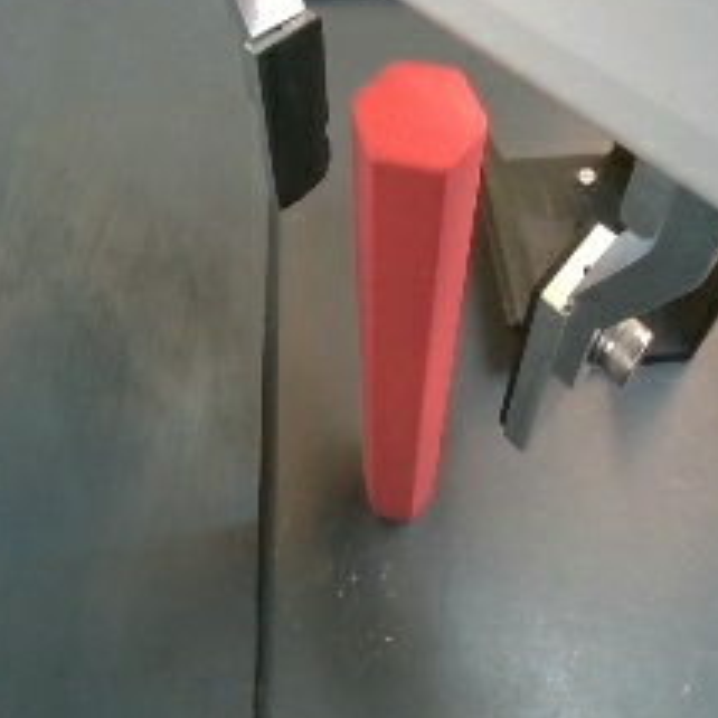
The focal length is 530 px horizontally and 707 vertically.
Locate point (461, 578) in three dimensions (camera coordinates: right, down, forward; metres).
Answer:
(0.045, 0.072, 0.225)

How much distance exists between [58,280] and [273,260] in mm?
127

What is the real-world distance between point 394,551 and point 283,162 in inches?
5.27

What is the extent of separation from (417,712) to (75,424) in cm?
15.3

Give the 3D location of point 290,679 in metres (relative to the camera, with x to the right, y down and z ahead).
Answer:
(-0.028, 0.098, 0.210)

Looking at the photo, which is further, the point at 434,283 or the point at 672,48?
the point at 434,283

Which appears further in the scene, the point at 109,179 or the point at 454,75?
the point at 109,179

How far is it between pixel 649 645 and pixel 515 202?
19.4cm

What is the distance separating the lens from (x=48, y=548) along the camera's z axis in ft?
0.553

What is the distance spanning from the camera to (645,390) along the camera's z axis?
0.860 ft

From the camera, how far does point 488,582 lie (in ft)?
0.732

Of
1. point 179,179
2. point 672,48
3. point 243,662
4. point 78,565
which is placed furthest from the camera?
point 179,179

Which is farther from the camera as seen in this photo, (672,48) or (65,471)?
(65,471)

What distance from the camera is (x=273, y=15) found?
14.4 centimetres

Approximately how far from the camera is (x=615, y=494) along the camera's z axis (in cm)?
23.8

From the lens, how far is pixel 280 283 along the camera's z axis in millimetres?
303

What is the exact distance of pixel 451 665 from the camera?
209mm

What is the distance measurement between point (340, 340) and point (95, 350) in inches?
4.77

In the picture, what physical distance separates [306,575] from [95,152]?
0.171 m

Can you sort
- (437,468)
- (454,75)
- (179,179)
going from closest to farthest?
(454,75), (437,468), (179,179)

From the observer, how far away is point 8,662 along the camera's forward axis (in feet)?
0.495

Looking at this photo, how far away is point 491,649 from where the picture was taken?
0.693 ft

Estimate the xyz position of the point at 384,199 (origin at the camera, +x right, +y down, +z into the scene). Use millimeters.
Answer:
(6, -28, 123)
